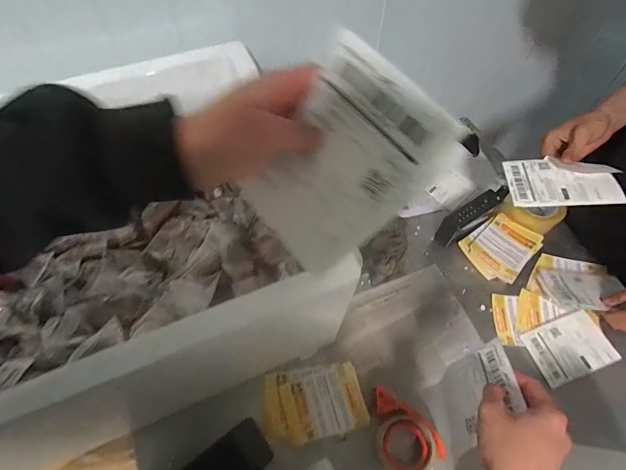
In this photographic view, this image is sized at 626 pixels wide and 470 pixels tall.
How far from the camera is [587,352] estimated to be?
2.187 ft

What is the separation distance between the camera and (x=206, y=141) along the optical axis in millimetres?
219

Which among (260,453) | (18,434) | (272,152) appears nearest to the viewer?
(272,152)

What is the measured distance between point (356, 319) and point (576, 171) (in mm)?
466

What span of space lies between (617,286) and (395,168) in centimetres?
72.3

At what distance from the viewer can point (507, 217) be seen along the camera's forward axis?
79.2 cm

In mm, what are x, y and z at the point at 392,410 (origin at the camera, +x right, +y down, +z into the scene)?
(127, 282, 574)

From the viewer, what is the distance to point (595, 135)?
0.625m

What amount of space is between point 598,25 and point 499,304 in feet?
3.564

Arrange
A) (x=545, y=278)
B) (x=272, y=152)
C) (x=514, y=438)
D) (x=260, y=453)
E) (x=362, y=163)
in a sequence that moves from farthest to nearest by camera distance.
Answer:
1. (x=545, y=278)
2. (x=260, y=453)
3. (x=514, y=438)
4. (x=362, y=163)
5. (x=272, y=152)

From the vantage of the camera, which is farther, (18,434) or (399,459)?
(399,459)

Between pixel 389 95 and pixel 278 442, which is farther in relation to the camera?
pixel 278 442

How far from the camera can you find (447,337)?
2.265ft

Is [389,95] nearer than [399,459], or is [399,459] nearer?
[389,95]

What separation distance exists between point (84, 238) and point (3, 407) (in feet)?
1.032

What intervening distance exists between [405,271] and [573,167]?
1.142ft

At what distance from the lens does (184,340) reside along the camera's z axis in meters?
0.367

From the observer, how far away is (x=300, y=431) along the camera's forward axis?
616mm

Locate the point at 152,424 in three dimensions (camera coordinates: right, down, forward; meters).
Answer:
(-0.268, 0.316, 0.597)

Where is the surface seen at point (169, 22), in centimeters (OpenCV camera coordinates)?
(-24.1, -35.6, 59.7)

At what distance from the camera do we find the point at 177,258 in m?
0.580

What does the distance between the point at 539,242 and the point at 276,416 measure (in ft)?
2.101

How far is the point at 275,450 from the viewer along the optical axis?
0.602 meters
